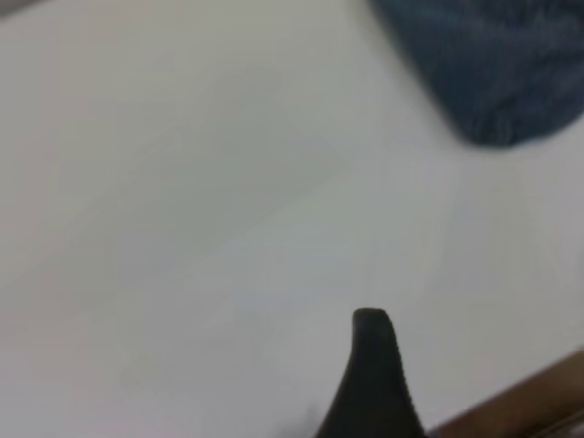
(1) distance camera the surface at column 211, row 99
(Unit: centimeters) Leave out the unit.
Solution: 59.0
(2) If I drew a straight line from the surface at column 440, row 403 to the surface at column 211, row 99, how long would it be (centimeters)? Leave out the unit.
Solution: 37.6
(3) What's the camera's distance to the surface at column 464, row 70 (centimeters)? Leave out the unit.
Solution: 54.3
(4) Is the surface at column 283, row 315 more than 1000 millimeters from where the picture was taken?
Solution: no
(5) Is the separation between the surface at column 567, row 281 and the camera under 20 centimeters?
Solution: no
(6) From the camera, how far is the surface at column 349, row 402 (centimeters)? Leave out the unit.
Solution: 8.9
